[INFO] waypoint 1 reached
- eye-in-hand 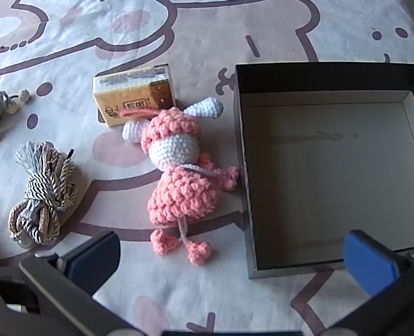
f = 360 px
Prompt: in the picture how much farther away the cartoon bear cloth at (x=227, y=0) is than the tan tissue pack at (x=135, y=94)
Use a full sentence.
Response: The cartoon bear cloth at (x=227, y=0) sits deeper in the scene than the tan tissue pack at (x=135, y=94), by 11.3cm.

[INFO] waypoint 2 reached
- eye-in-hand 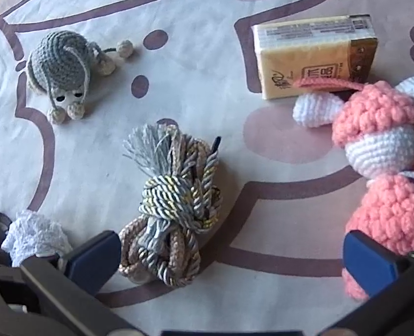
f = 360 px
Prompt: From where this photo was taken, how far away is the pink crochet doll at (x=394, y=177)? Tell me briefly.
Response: The depth of the pink crochet doll at (x=394, y=177) is 18.4cm.

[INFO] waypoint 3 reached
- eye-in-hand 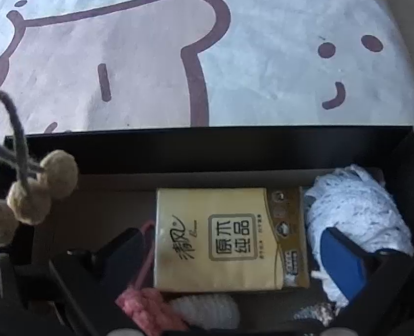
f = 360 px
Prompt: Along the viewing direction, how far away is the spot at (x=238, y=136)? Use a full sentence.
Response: The distance from the camera to the spot at (x=238, y=136) is 16.1cm.

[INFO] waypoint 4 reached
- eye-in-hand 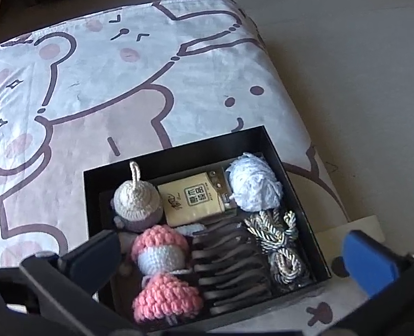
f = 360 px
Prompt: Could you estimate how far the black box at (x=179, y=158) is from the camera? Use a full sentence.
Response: Along the camera's viewing axis, the black box at (x=179, y=158) is 39.0cm out.

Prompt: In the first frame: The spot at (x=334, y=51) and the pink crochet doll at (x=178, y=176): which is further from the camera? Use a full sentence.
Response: Between the pink crochet doll at (x=178, y=176) and the spot at (x=334, y=51), the one that lies farther from the camera is the spot at (x=334, y=51).

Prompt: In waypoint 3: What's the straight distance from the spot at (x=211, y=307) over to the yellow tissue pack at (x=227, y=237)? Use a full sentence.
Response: The real-world distance between the spot at (x=211, y=307) and the yellow tissue pack at (x=227, y=237) is approximately 3.5cm.

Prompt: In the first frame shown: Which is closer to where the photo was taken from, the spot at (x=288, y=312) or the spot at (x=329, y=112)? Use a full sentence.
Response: When the spot at (x=288, y=312) and the spot at (x=329, y=112) are compared by distance to the camera, the closer is the spot at (x=288, y=312).

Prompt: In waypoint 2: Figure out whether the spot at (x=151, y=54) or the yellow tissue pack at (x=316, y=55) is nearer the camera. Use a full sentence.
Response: In the depth comparison of the yellow tissue pack at (x=316, y=55) and the spot at (x=151, y=54), the closer one is the yellow tissue pack at (x=316, y=55).

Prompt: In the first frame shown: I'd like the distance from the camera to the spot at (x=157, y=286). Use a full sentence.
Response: Relative to the camera, the spot at (x=157, y=286) sits at a depth of 30.5cm.

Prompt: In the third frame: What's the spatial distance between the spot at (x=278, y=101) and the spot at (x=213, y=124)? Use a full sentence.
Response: A straight line from the spot at (x=278, y=101) to the spot at (x=213, y=124) would be 4.9cm long.

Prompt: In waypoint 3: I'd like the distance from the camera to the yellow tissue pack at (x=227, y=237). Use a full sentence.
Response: The range from the camera to the yellow tissue pack at (x=227, y=237) is 17.5cm.

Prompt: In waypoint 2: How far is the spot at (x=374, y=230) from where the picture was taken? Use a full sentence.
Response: The estimated depth of the spot at (x=374, y=230) from the camera is 17.5cm.

